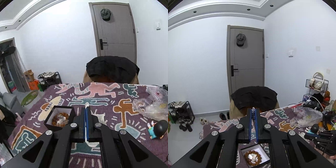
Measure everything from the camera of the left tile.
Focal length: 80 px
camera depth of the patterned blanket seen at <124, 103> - 0.372 m
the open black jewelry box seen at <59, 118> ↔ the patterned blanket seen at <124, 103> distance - 0.339 m
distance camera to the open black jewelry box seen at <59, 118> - 0.331 m
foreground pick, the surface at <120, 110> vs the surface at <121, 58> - the surface at <120, 110>
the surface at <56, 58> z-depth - 1.832 m
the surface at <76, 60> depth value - 1.761 m
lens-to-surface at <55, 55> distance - 1.799 m
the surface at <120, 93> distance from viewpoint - 0.452 m
